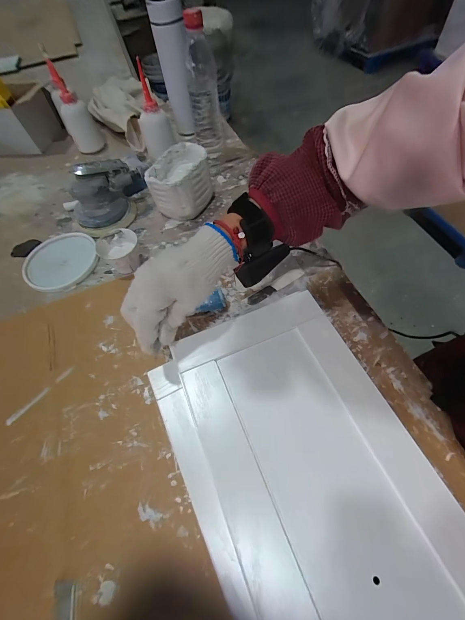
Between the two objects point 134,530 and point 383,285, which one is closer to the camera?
point 134,530

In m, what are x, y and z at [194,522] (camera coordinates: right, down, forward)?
(-0.037, 0.208, 0.267)

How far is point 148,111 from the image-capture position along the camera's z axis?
53.0 centimetres

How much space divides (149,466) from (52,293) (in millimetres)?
311

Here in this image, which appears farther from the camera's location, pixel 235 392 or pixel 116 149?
pixel 116 149

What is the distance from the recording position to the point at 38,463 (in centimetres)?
30.5

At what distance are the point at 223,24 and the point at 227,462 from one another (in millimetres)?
2683

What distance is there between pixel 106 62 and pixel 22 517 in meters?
1.33

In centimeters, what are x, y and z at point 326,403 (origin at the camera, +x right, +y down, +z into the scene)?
(9.4, 9.4, 27.4)

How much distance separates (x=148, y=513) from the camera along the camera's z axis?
273 millimetres

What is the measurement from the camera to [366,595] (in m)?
0.20

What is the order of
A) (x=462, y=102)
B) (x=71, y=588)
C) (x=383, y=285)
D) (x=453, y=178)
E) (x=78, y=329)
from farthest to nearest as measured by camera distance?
1. (x=383, y=285)
2. (x=78, y=329)
3. (x=71, y=588)
4. (x=453, y=178)
5. (x=462, y=102)

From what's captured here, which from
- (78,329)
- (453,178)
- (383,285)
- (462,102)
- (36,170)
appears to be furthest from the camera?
(383,285)

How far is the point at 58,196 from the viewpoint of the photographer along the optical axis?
57.5cm

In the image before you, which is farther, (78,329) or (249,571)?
(78,329)

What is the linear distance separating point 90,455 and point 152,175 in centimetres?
41.7

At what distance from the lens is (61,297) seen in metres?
0.43

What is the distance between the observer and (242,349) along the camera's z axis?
30.7 centimetres

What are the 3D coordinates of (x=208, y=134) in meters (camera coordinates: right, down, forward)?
(-0.050, -0.365, 0.570)

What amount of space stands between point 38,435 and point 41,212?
44.1 cm

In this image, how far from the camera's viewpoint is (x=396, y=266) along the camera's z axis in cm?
132.1

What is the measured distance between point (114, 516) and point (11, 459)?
0.461 ft

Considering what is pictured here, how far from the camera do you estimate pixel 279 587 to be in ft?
0.66
